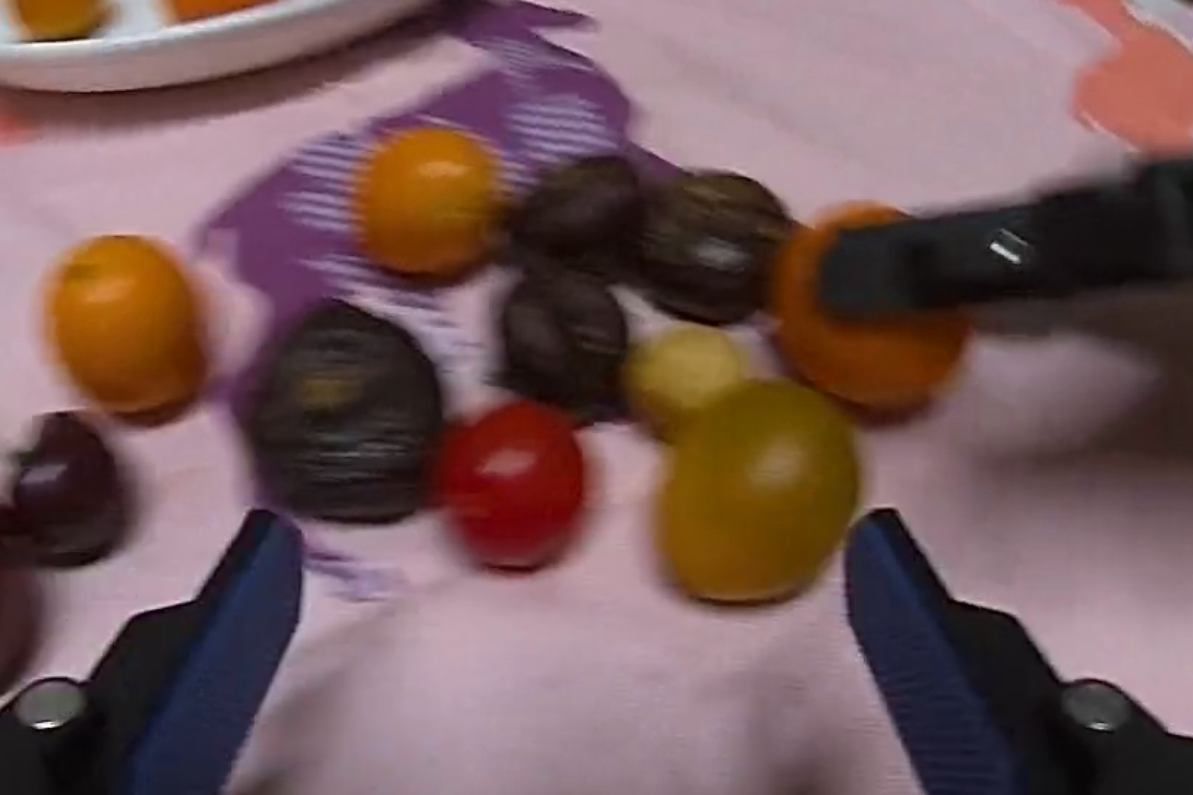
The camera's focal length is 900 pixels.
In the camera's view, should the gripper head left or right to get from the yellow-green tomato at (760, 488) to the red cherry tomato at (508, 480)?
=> Left
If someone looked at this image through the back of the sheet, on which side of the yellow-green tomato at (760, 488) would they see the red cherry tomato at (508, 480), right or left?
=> Right
